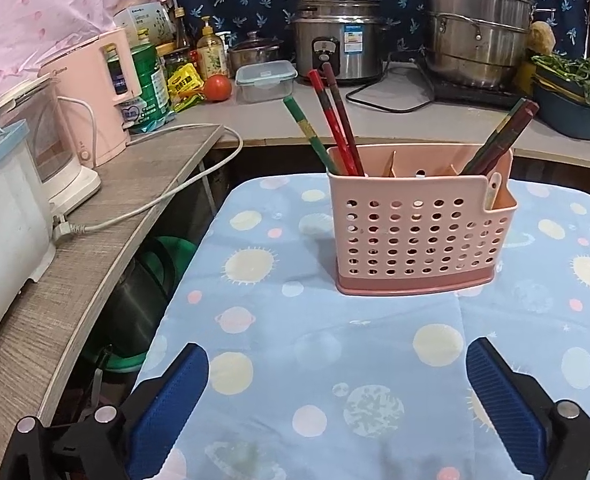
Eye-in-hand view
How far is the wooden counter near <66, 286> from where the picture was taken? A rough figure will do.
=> roughly 32 cm
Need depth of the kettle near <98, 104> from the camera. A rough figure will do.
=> roughly 51 cm
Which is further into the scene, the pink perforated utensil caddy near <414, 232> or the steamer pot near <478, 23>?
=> the steamer pot
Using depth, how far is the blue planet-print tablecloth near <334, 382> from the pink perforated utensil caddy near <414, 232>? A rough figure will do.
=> roughly 15 cm
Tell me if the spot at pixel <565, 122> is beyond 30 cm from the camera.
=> yep
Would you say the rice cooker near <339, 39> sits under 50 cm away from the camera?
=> nope
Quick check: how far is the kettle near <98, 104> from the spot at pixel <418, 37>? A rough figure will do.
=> roughly 97 cm
